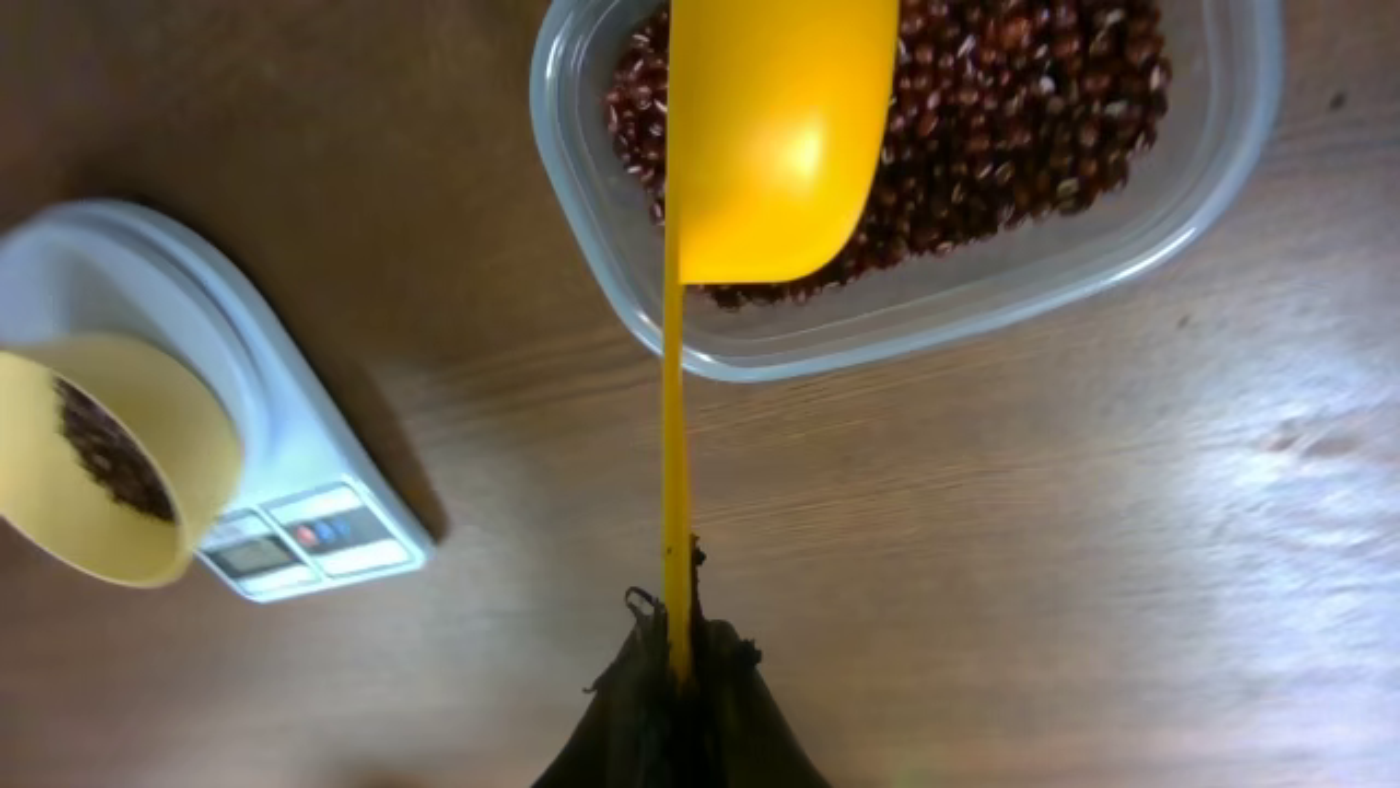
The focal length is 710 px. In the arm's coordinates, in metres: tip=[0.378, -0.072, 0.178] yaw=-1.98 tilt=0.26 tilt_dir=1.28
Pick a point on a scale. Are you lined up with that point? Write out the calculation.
Scale: pixel (110, 272)
Where the gripper would land: (803, 338)
Error right in the image: about -0.298 m
Error up in the image: about -0.014 m, ignoring height (the point only appears above the landing spot because of the viewpoint)
Image right, in the arm's axes = (cos(yaw), sin(yaw)) = (cos(-1.98), sin(-1.98)) = (-0.398, -0.917)
Image up, in the arm's axes = (-sin(yaw), cos(yaw)) = (0.917, -0.398)
Move = error right * image right + error up * image up = -0.298 * (-0.398, -0.917) + (-0.014) * (0.917, -0.398) = (0.106, 0.279) m
Goal = tip + move = (0.378, -0.072) + (0.106, 0.279) = (0.484, 0.207) m
Distance to move = sqrt(0.106^2 + 0.279^2) = 0.298 m
Lined up (within 0.02 m)? 0.298 >= 0.02, so no
